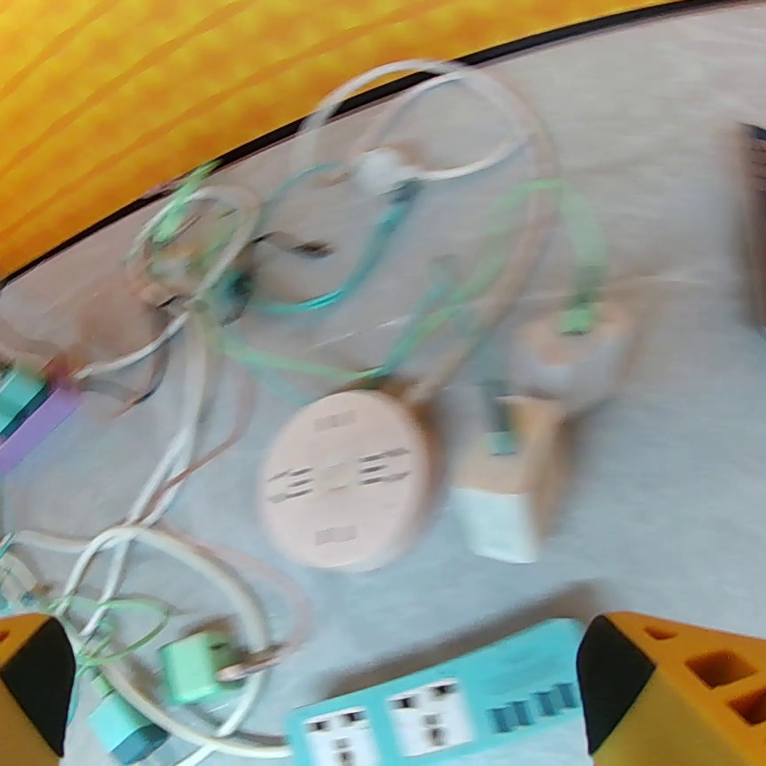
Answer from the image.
Tap the white adapter on its side farthest from the round beige socket. Does it scoot left or right as the camera sees it?
[1] left
[2] right
Answer:
[1]
Measuring distance in pixels from the image's bottom edge, which of the teal power strip or the white adapter is farther?
[1] the teal power strip
[2] the white adapter
Answer:
[2]
If the image is rotated 180 degrees, which side of the white adapter does the round beige socket end up on: left or right?
[1] left
[2] right
Answer:
[2]
Reading the image from its top edge downward, does the teal power strip come before the white adapter?
[1] yes
[2] no
Answer:
[2]
